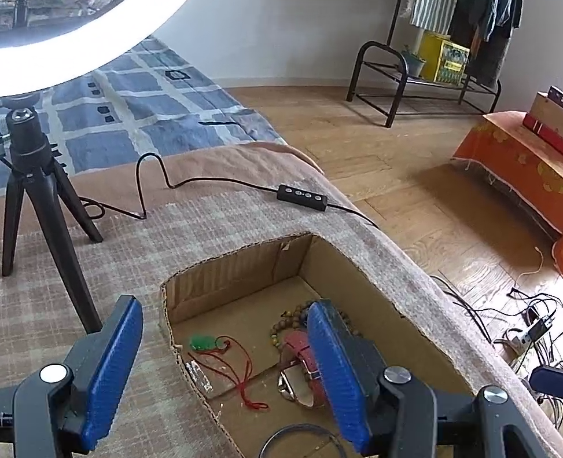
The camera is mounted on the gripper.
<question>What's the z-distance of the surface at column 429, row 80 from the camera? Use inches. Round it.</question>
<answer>Approx. 72 in</answer>
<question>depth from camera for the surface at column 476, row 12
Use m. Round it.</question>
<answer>Approx. 1.58 m</answer>
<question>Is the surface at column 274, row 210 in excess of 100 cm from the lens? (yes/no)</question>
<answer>No</answer>
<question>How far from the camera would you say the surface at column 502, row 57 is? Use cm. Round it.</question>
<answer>Approx. 186 cm</answer>
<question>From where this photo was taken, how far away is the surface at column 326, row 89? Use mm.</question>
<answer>Approx. 1986 mm</answer>
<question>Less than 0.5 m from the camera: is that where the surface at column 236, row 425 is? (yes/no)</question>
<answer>Yes</answer>
